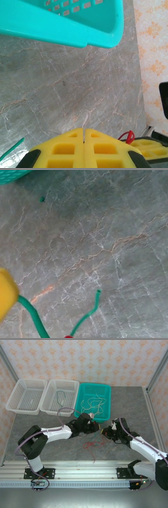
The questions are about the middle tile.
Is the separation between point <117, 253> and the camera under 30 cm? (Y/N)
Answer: Y
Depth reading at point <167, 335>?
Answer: 15.6 cm
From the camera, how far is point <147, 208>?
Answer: 16.1 cm
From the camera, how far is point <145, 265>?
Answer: 16.4 cm
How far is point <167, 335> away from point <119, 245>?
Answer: 7.3 cm
